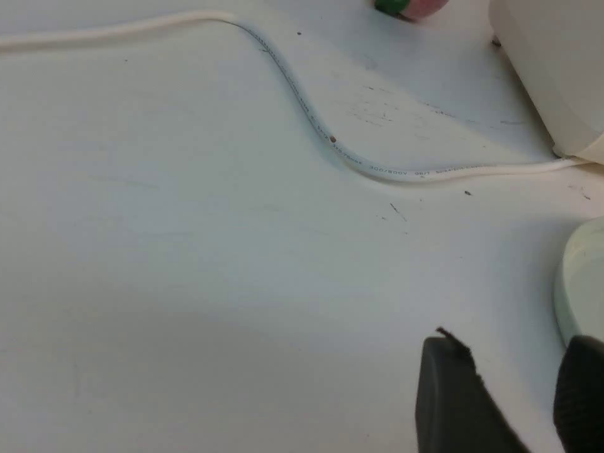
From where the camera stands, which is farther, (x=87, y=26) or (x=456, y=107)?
(x=456, y=107)

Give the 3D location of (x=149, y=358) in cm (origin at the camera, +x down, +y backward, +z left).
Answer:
(4.9, -21.1, 5.7)

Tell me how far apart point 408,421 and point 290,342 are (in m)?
0.057

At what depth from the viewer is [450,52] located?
492 millimetres

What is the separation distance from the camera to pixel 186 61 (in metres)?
0.352

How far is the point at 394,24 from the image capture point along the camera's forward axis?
0.493m

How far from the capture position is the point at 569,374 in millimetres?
109

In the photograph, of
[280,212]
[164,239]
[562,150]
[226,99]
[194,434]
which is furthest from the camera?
[562,150]

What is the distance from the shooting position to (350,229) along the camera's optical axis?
0.296 metres

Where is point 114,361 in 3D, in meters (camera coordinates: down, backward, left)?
(0.049, -0.206, 0.068)

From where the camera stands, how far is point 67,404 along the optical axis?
190 mm

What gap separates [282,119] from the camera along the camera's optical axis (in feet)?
1.126

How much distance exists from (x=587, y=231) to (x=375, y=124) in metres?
0.146

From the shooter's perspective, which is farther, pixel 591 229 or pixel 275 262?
pixel 591 229

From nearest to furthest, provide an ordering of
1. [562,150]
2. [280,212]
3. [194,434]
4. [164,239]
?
[194,434] < [164,239] < [280,212] < [562,150]

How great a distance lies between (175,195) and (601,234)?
10.38 inches

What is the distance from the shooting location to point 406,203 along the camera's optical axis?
1.074ft

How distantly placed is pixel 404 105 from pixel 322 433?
260 mm

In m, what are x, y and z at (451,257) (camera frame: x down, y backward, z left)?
(0.017, -0.307, -0.080)

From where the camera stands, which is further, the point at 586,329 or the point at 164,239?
the point at 586,329

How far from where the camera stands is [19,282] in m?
0.214

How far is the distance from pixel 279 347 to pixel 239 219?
71mm

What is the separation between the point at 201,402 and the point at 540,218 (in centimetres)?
25.2
